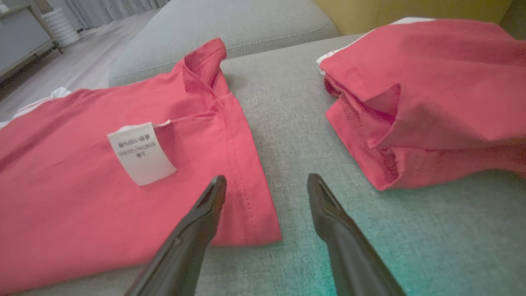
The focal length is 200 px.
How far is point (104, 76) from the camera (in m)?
1.384
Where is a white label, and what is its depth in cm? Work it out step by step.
Location: (139, 151)
Opposite edges: (128, 126), (155, 181)
Span in the image = √((155 − 128)² + (181 − 126)²) = 61 px
Physical span ≈ 3.7 cm
Depth = focal length × physical span ÷ span in the image = 200 × 3.7 ÷ 61 = 12.1 cm
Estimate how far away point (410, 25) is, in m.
0.149
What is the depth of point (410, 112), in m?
0.089
